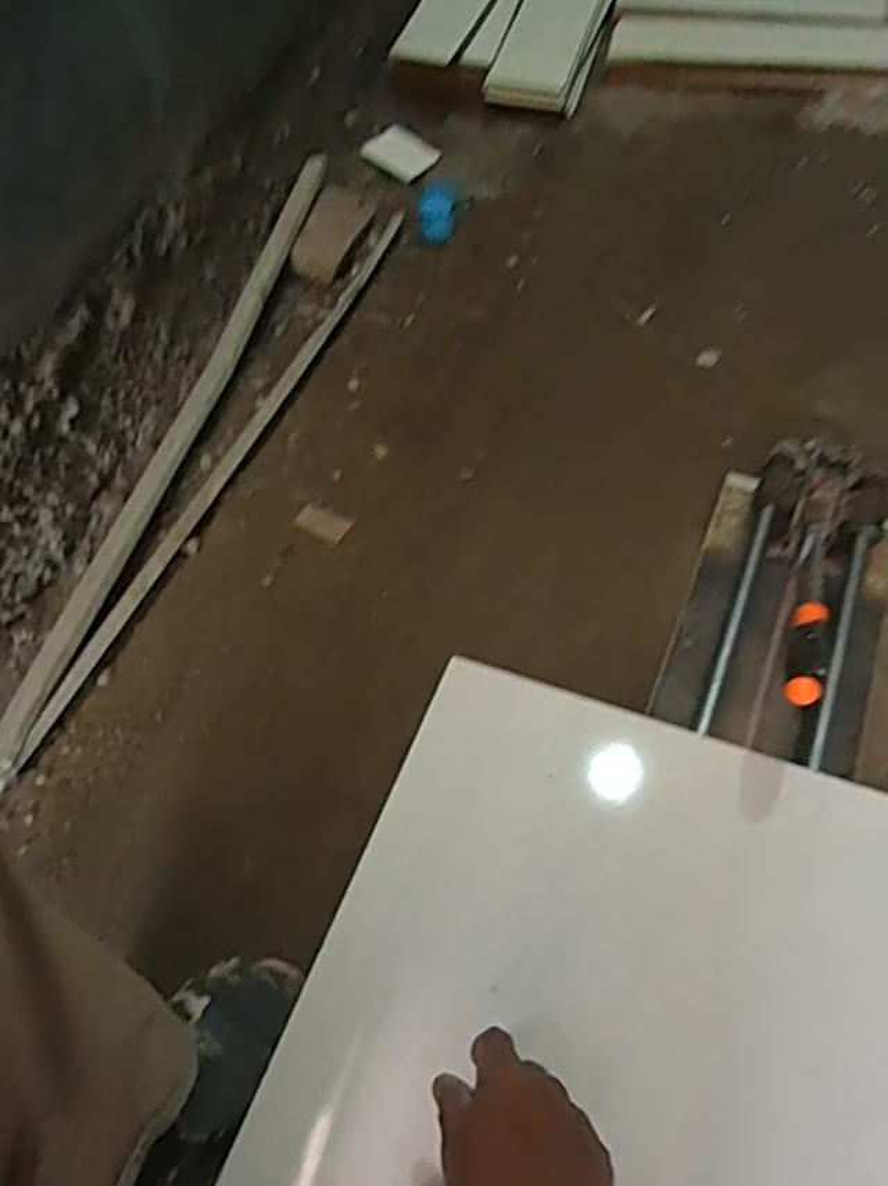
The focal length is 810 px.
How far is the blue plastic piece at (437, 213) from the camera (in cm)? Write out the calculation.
Edges: (437, 181), (437, 245)
Actual size ≈ 11.3 cm
Size in pixels = 245 - 181 = 64 px
Distance = focal length * actual size / size in pixels = 810 * 11.3 / 64 = 143.0 cm
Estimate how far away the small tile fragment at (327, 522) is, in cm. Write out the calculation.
Edges: (299, 512), (346, 534)
Actual size ≈ 6.7 cm
Size in pixels = sqrt((346 - 299)^2 + (534 - 512)^2) = 52 px
Distance = focal length * actual size / size in pixels = 810 * 6.7 / 52 = 104.4 cm
